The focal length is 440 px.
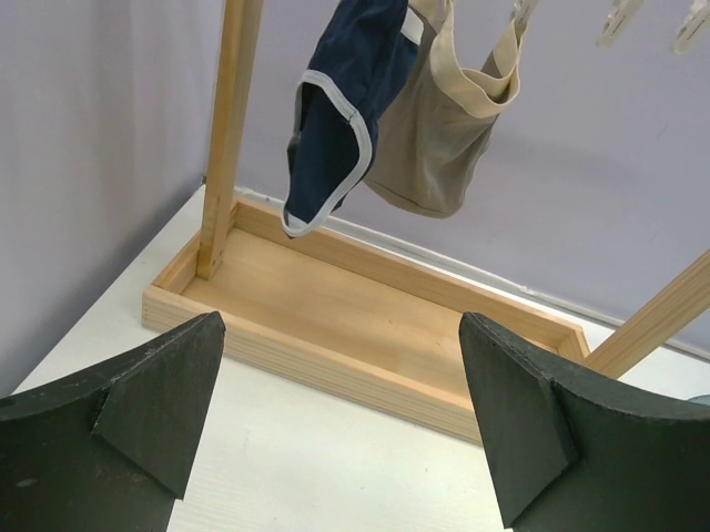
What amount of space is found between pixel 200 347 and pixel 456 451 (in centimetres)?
42.2

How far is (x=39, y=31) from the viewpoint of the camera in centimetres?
29.7

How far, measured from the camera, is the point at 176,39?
0.496 meters

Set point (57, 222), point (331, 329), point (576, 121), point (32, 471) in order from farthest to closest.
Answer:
point (576, 121)
point (331, 329)
point (57, 222)
point (32, 471)

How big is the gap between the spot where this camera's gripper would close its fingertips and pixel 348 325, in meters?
0.422

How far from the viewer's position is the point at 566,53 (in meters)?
0.578

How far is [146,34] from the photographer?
430 millimetres

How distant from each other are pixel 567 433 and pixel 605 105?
2.219 feet

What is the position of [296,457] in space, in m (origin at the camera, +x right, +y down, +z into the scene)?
(-0.059, 0.177, 0.413)

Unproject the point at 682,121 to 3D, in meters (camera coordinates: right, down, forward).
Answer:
(0.460, -0.214, 0.609)

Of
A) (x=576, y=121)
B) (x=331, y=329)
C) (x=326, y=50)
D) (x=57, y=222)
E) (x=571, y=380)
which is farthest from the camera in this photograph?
(x=576, y=121)

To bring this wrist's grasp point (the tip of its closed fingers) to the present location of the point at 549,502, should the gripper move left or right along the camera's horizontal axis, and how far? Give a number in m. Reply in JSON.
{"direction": "right", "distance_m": 0.043}

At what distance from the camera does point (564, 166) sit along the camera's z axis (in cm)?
67.4

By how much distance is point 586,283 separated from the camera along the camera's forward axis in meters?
0.802

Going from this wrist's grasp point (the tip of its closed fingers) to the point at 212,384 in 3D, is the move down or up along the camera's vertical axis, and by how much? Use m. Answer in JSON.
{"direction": "down", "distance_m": 0.020}

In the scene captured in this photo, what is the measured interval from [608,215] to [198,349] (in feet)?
2.480

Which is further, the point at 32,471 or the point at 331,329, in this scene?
the point at 331,329

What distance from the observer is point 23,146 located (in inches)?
12.49

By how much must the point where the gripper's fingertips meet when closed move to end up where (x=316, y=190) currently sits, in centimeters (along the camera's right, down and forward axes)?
(-2.7, -8.1, 19.2)

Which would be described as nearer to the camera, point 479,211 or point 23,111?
point 23,111

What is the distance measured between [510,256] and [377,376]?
442 mm

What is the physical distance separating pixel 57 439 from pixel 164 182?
58.7cm

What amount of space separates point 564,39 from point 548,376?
629 mm

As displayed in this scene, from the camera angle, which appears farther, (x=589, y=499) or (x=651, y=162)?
(x=651, y=162)

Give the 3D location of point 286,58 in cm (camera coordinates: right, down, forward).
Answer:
(-10.5, -31.4, 63.3)

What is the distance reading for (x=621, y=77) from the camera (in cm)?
58.5

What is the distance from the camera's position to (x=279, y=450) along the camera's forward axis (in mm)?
411
